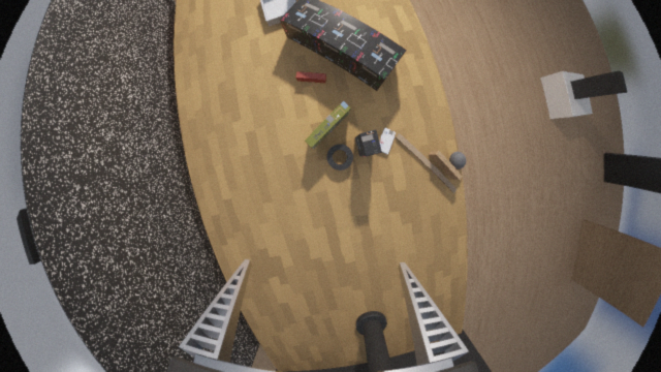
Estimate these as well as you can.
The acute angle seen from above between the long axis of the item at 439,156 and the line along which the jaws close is 39 degrees.
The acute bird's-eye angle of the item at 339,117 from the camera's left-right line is 46 degrees.
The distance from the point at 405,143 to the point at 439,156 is 83 mm.
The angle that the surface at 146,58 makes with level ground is 90 degrees.
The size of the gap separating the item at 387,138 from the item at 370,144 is 10 mm.
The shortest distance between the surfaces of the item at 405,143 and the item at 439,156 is 10 mm.
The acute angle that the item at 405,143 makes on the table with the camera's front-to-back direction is 55 degrees.
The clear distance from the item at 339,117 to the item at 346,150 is 25 mm.
